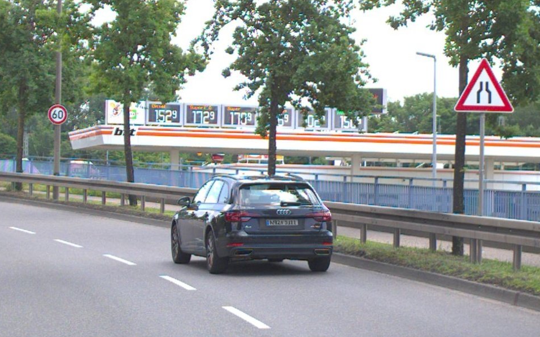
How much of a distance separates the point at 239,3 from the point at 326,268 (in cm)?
1466

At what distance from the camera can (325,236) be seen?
1062 inches

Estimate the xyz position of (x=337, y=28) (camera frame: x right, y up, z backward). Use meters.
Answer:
(1.40, 2.87, -40.01)

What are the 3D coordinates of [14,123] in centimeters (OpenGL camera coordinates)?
(-872, 154, -6595)

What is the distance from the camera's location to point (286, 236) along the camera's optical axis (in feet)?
88.4

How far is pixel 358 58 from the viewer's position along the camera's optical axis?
38.9 metres

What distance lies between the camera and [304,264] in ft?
94.4

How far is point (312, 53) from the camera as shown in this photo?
40121 mm

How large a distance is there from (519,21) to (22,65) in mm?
38768

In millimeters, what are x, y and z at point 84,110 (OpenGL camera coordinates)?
(-5626, 1743, -58647)

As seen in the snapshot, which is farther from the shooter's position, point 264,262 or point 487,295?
point 264,262

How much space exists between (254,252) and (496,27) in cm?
460

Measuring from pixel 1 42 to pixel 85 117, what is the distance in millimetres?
6562

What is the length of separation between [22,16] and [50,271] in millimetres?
36501

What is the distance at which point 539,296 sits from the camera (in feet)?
71.7

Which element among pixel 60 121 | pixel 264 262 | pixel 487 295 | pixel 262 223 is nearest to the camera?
pixel 487 295

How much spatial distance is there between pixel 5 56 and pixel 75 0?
38.2 ft

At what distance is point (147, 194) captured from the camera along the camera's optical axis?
5233cm

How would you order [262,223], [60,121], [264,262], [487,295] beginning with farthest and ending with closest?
[60,121], [264,262], [262,223], [487,295]

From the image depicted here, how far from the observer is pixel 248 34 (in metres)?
40.9

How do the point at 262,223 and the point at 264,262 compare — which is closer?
the point at 262,223

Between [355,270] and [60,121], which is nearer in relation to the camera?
[355,270]

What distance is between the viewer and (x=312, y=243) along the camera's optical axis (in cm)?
2695
